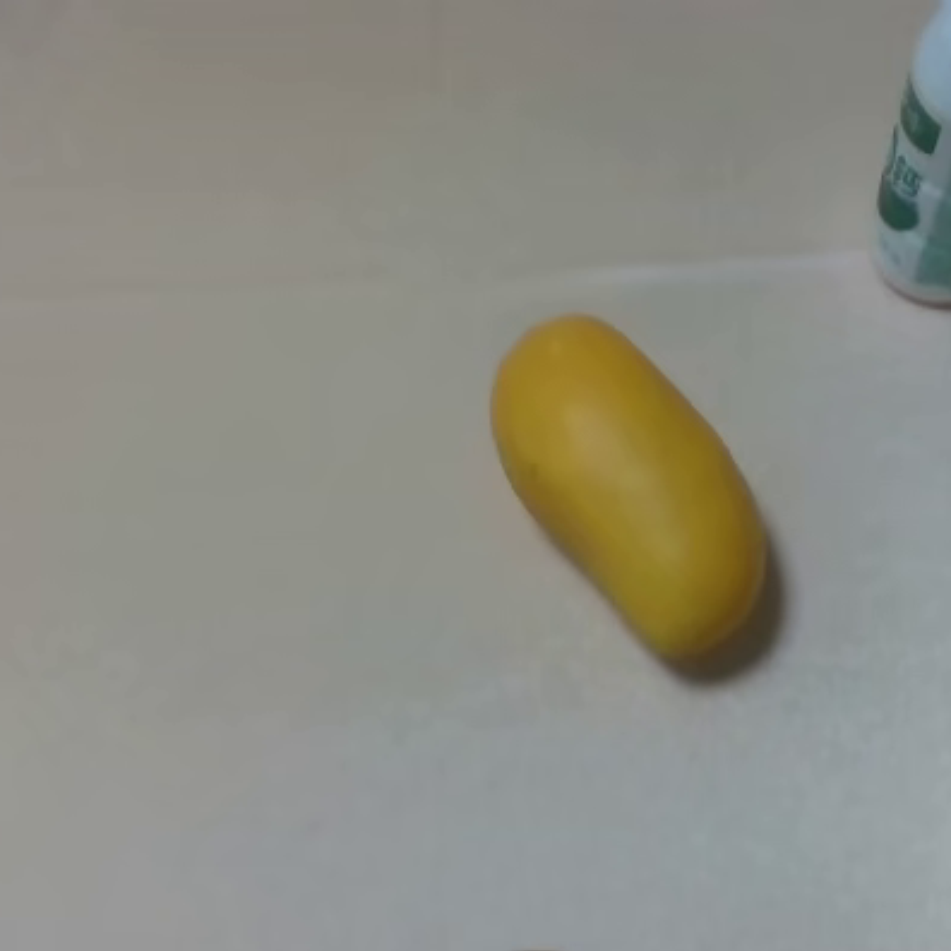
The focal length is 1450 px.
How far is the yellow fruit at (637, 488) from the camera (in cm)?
44.4
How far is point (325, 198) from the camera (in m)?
0.520
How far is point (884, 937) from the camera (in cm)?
42.8
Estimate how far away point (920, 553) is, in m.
0.472
